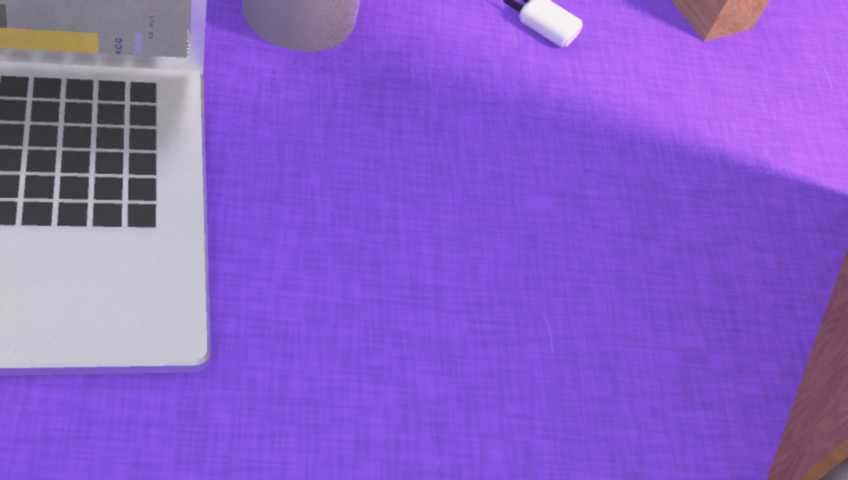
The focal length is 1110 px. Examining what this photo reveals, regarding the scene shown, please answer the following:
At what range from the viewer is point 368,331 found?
63.8 centimetres

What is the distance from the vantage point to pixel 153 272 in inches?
24.26

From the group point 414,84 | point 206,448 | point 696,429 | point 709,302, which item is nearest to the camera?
point 206,448

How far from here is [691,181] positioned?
0.763m

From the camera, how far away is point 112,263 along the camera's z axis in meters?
0.614

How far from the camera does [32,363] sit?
0.570 metres

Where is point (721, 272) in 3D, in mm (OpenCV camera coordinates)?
(194, 21, 721)

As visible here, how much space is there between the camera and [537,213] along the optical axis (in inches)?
28.20

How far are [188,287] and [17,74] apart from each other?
18.4 centimetres

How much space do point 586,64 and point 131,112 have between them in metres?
0.330

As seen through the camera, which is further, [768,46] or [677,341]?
[768,46]

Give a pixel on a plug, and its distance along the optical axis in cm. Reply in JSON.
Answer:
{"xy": [548, 20], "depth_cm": 80.4}

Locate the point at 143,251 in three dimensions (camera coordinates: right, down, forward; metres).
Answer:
(-0.158, 0.006, 0.623)

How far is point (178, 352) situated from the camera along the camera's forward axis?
0.591 meters

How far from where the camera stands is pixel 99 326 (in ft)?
1.936

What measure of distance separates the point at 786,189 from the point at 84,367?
487mm

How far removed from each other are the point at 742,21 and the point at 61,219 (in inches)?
20.88

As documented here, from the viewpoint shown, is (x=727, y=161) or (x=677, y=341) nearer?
(x=677, y=341)
